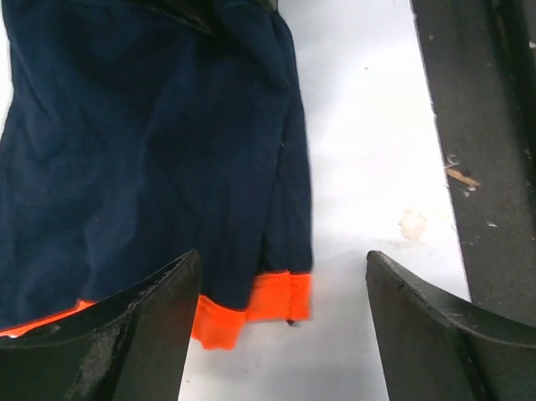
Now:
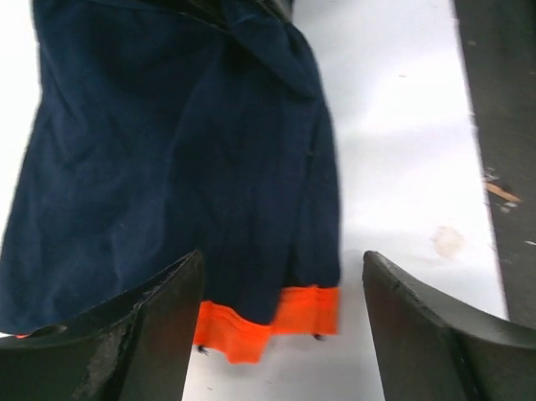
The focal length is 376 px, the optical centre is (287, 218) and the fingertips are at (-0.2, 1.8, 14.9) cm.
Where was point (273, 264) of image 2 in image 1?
[246, 251]
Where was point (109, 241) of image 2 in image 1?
[83, 235]
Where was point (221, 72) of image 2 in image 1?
[192, 66]
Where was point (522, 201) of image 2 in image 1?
[481, 185]
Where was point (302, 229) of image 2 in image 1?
[274, 216]
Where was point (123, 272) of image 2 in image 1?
[96, 264]
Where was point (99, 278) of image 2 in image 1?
[74, 272]
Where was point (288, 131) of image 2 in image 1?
[259, 123]
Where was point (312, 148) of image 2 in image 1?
[283, 139]
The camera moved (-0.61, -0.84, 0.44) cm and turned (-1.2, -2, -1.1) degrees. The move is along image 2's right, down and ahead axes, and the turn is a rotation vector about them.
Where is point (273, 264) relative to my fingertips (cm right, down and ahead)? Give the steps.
In image 1: (246, 251)
Lens distortion: small
Corrected for the turn = (246, 251) rotated by (1.2, 2, 1.1) degrees = (259, 242)
Parallax in y = 242 − 264 = -22 px
Pixels from centre = 242 − 218 = 24 px
Depth = (focal length × move down − pixels from centre × move ahead) / parallax = (376 × (-0.84) − 24 × 0.44) / (-22) = (-315.84 − 10.56) / (-22) = -326.4 / (-22) = 14.8 cm
Right of the camera = (x − centre x) × depth / focal length = (273 − 287) × 14.8 / 376 = -0.6 cm
Down from the camera = (y − centre y) × depth / focal length = (264 − 218) × 14.8 / 376 = 1.8 cm
From the fingertips = (right, down, depth) − fingertips = (-0.6, 1.8, 14.8) − (-0.2, 1.8, 14.9) = (-0.4, 0.0, -0.1) cm
Would closing now pinch that exact spot? yes
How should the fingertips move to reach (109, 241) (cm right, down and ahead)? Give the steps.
In image 1: (83, 235)
Lens distortion: small
Corrected for the turn = (83, 235) rotated by (1.2, 2, 1.1) degrees = (100, 223)
Parallax in y = 223 − 241 = -18 px
Pixels from centre = 223 − 218 = 5 px
Depth = (focal length × move down − pixels from centre × move ahead) / parallax = (376 × (-0.84) − 5 × 0.44) / (-18) = (-315.84 − 2.2) / (-18) = -318.04 / (-18) = 17.7 cm
Right of the camera = (x − centre x) × depth / focal length = (109 − 287) × 17.7 / 376 = -8.4 cm
Down from the camera = (y − centre y) × depth / focal length = (241 − 218) × 17.7 / 376 = 1.1 cm
From the fingertips = (right, down, depth) − fingertips = (-8.4, 1.1, 17.7) − (-0.2, 1.8, 14.9) = (-8.2, -0.7, 2.8) cm
Would closing now pinch that exact spot? no
